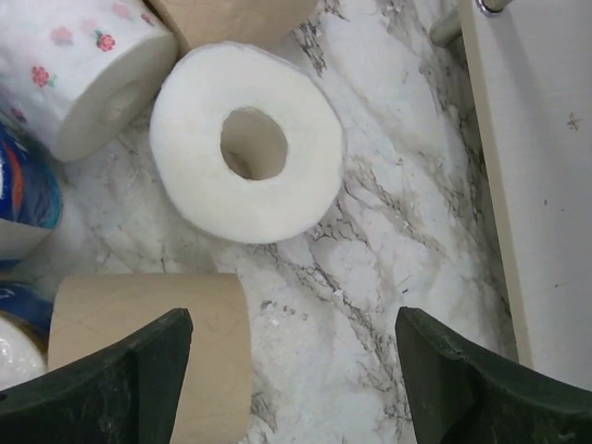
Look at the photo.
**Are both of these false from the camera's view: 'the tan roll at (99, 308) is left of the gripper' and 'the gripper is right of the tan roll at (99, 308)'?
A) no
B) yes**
A

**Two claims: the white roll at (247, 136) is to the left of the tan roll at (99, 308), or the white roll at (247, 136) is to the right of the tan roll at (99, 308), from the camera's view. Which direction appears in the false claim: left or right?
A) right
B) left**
B

